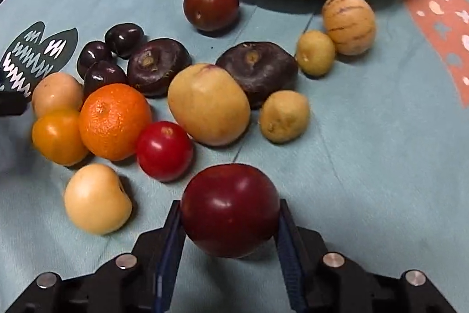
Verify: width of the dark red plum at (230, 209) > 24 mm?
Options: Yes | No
Yes
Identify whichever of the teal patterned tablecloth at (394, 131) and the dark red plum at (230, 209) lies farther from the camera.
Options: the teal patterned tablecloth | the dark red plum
the teal patterned tablecloth
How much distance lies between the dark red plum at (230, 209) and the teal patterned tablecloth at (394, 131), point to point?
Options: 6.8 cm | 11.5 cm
11.5 cm
